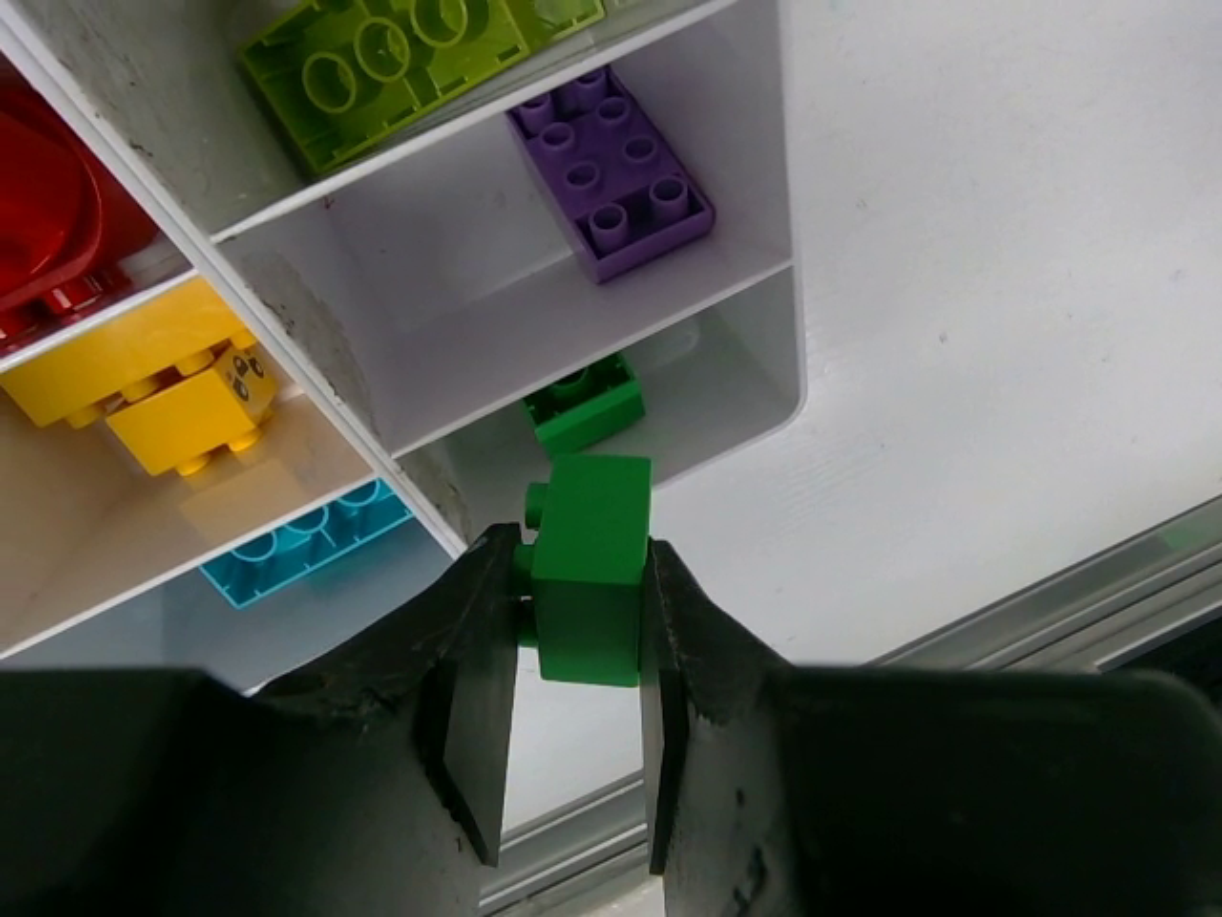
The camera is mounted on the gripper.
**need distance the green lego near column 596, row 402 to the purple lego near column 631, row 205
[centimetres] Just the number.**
5.2

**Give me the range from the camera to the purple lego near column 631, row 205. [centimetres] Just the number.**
18.5

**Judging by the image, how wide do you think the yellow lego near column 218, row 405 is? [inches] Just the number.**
0.8

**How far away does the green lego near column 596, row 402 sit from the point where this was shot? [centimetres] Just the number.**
20.6

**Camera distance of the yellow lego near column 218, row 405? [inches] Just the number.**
7.7

